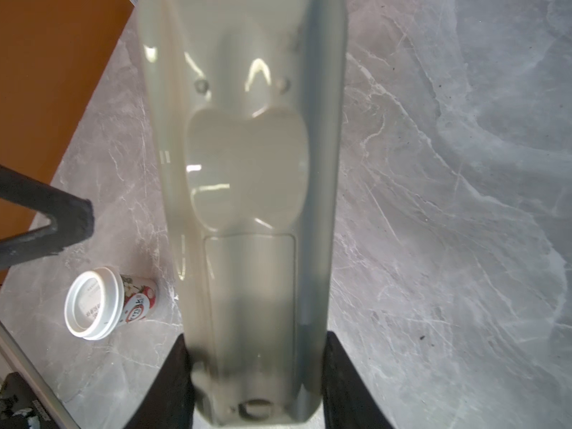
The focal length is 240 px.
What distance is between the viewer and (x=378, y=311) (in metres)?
0.234

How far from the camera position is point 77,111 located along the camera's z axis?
471 mm

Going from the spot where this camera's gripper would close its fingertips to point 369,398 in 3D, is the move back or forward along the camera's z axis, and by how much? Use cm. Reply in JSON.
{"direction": "back", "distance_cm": 2.8}

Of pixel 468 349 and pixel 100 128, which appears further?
pixel 100 128

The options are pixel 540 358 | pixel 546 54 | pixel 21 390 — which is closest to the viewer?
pixel 540 358

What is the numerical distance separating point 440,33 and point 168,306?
1.446 ft

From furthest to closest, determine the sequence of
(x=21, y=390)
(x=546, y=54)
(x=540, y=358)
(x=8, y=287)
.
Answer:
(x=8, y=287)
(x=21, y=390)
(x=546, y=54)
(x=540, y=358)

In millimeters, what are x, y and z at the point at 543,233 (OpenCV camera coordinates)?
(207, 14, 213)

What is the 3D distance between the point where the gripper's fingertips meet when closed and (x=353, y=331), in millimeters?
167

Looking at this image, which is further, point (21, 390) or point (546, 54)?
point (21, 390)

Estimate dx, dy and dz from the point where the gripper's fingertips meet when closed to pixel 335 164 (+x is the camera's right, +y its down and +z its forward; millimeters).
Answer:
(22, -61, -28)

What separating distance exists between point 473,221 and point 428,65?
16.4 cm

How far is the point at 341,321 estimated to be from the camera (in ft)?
0.791

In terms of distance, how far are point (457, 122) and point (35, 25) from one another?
2.226ft

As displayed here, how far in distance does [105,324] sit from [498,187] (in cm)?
39.6

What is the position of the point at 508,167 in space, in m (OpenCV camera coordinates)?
(0.197, -0.040, 0.230)

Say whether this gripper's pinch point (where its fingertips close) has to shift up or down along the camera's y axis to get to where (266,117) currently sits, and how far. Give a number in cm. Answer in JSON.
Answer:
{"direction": "up", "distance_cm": 7.0}

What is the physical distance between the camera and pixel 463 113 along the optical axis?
25.1cm

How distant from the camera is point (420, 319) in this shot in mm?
224

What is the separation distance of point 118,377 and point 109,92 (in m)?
0.480

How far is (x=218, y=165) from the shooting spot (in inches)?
2.29

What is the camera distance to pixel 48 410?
32.7 cm

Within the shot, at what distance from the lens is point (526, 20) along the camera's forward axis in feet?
0.833

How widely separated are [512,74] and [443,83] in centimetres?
5.5

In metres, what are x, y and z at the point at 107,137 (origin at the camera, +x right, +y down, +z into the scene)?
(-0.337, -0.136, 0.424)

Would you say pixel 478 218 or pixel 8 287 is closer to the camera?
pixel 478 218

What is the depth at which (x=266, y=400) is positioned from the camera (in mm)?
79
